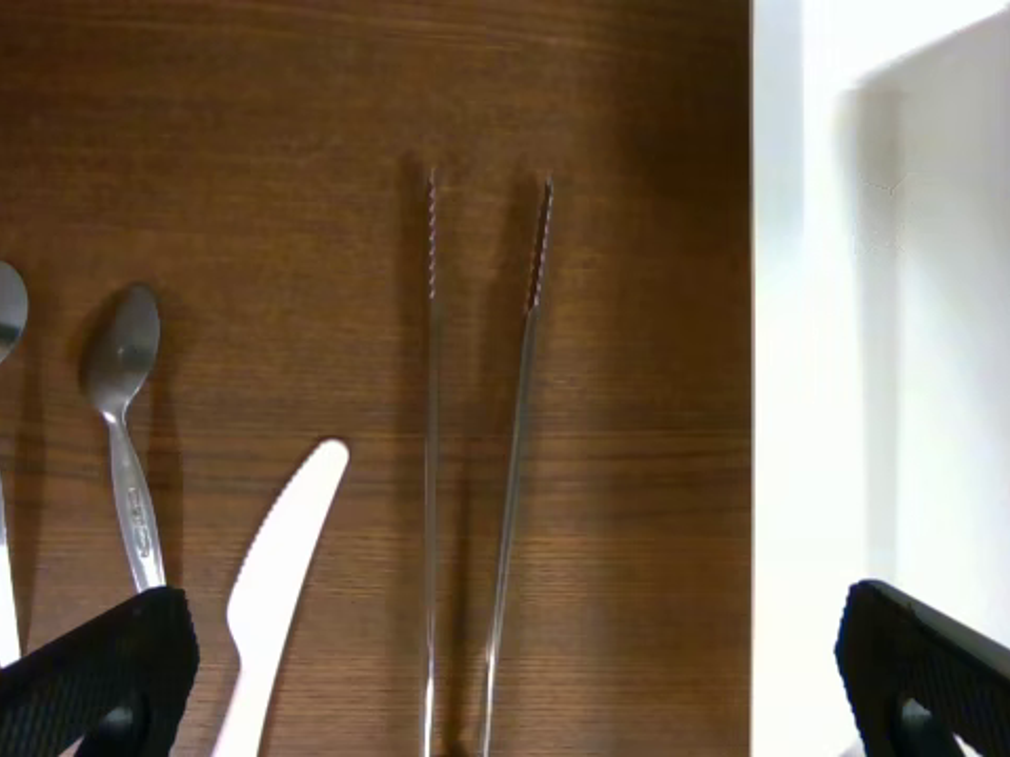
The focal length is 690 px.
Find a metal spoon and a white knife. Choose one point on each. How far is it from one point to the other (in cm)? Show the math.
Metal spoon: pixel (120, 356), depth ≈ 23.3 cm
White knife: pixel (270, 581), depth ≈ 23.8 cm
Difference across the image ≈ 9.3 cm
Depth difference = 23.8 − 23.3 = 0.5 cm
Total distance = √(difference across the image² + depth difference²) = √(9.3² + 0.5²) = 9.3 cm
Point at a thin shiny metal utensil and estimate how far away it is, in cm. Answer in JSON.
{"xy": [546, 213], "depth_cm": 24.8}
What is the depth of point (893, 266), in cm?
25.6
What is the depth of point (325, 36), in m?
0.242
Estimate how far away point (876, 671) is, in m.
0.087
